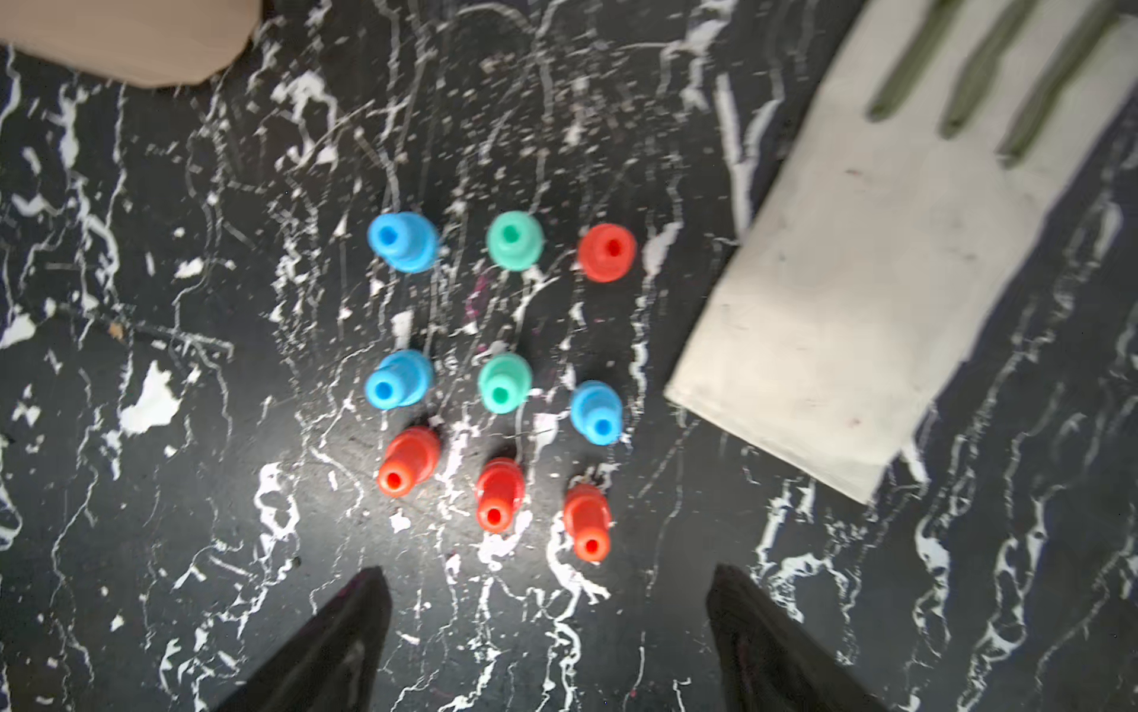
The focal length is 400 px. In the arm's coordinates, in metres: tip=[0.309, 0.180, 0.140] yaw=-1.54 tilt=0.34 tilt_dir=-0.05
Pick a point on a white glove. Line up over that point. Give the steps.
White glove: at (861, 308)
Going straight down, the gripper lands at: (548, 426)
Offset right in the picture ≈ 0.164 m
Offset up in the picture ≈ 0.063 m
Picture right, in the arm's axes = (cos(yaw), sin(yaw)) = (cos(-1.54), sin(-1.54)) = (0.031, -1.000)
Picture up, in the arm's axes = (-sin(yaw), cos(yaw)) = (1.000, 0.031)
Move = offset right × picture right + offset up × picture up = 0.164 × (0.031, -1.000) + 0.063 × (1.000, 0.031) = (0.068, -0.162) m
New position = tip + move = (0.309, 0.180) + (0.068, -0.162) = (0.377, 0.018) m
Distance to move = √(0.068² + (-0.162)²) = 0.176 m
Lined up before the move (within 0.02 m)? 0.176 ≥ 0.02, so no
